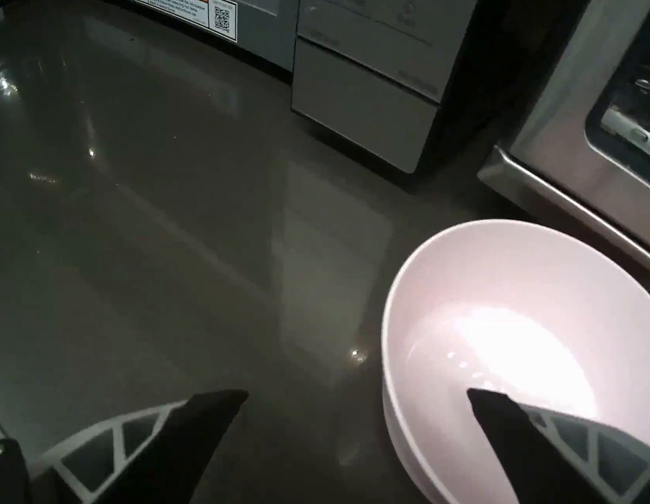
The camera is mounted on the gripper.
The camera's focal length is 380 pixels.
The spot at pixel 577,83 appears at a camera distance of 12.8 cm.
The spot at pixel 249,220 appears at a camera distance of 19.0 cm.
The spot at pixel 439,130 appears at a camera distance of 18.4 cm.
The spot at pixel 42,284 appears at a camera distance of 15.4 cm.
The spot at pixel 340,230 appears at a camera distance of 19.2 cm.
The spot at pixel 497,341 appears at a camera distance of 15.6 cm.
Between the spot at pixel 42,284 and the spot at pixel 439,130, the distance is 19.2 cm.
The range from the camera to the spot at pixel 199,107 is 24.6 cm.
